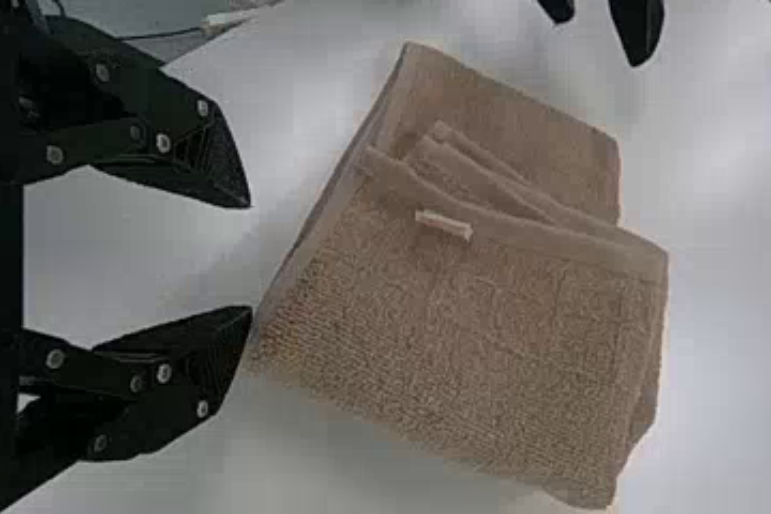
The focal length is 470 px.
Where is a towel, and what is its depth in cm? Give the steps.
Pixel: (459, 313)
Edges: (321, 199), (658, 364)
Apparent size = √((658 - 321)² + (364 - 199)²) = 375 px
Physical size ≈ 20.2 cm
Depth = focal length · physical size / apparent size = 470 · 20.2 / 375 = 25.3 cm
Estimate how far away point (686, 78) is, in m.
0.46
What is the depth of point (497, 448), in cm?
20.8
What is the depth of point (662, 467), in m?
0.26
